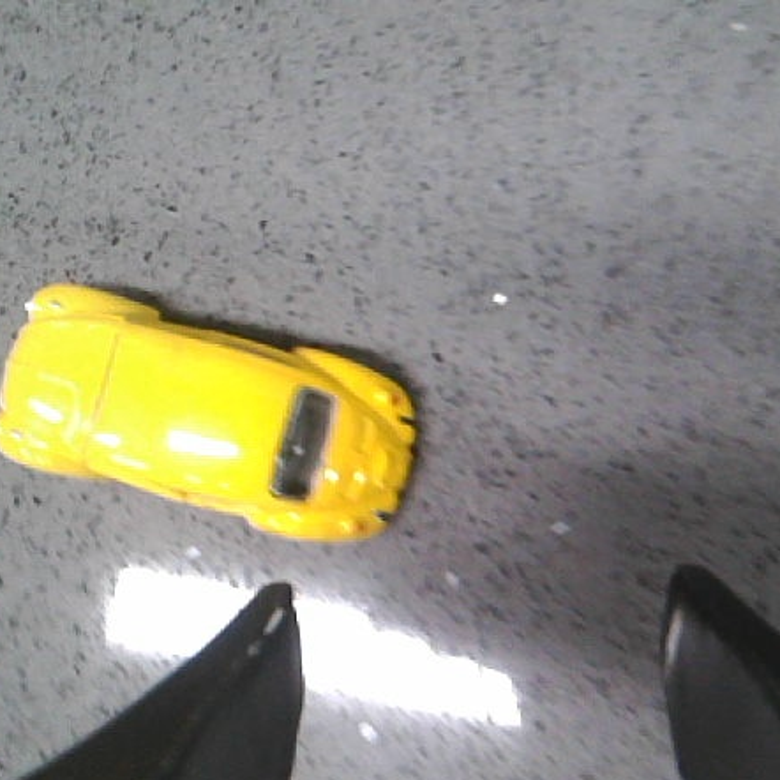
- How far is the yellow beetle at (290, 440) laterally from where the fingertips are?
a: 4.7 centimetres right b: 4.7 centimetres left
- b
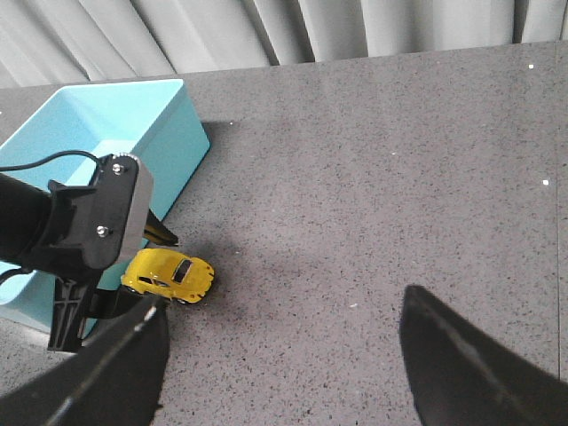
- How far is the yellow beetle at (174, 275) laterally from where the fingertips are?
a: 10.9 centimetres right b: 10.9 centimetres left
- b
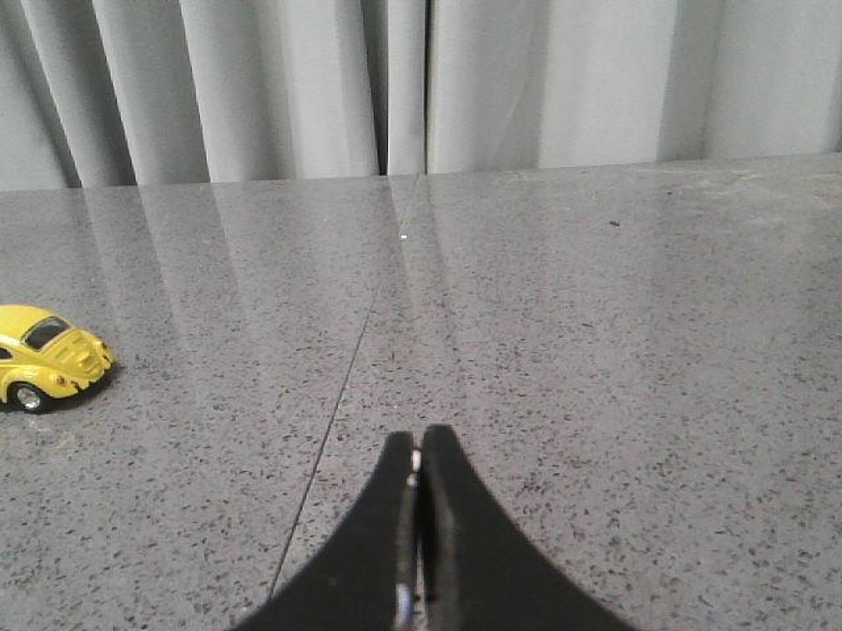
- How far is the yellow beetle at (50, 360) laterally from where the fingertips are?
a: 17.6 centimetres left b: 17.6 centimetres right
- a
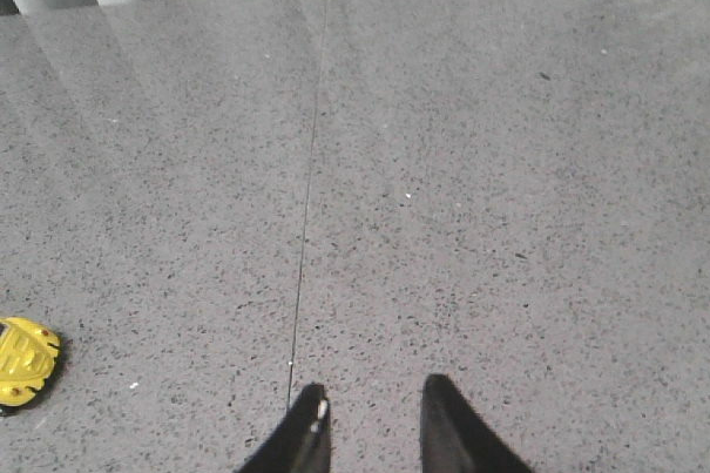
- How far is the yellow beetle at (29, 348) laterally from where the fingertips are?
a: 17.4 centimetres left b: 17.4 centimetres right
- a
